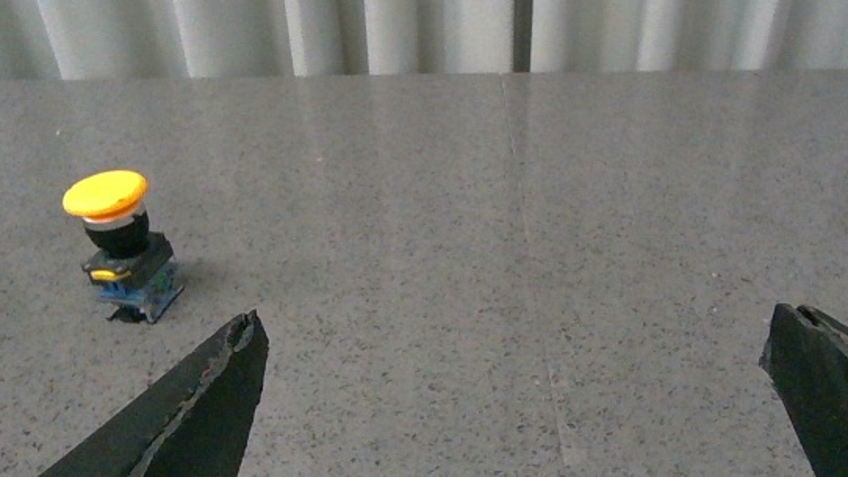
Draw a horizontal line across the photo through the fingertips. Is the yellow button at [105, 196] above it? yes
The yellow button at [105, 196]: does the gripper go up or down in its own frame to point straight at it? down
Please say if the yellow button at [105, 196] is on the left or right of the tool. left
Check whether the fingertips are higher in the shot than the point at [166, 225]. no
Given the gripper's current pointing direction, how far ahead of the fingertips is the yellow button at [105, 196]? 183 mm
